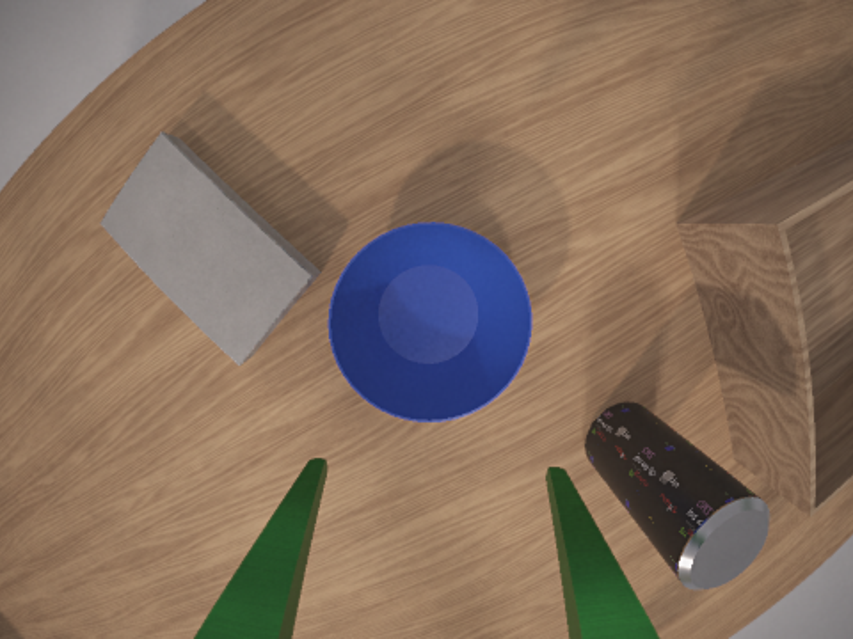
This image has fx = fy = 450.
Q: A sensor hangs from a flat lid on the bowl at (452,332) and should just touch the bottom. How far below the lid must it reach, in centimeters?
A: 3.2 cm
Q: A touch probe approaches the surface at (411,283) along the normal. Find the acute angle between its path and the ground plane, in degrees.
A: 90°
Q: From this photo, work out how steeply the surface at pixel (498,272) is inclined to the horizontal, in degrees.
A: 58°
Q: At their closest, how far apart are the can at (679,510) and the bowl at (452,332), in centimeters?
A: 7.6 cm
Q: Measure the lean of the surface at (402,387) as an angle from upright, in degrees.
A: 35°
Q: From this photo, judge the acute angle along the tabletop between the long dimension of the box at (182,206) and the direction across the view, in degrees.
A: 43°
